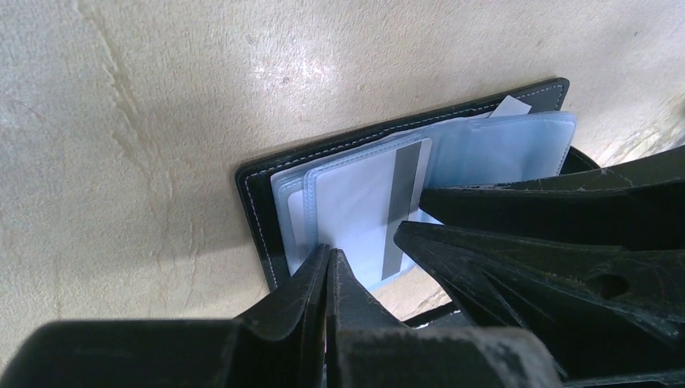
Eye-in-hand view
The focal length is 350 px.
Q: Is the fingertip distance to the card holder at pixel (543, 94) shorter than 300 mm?
A: Yes
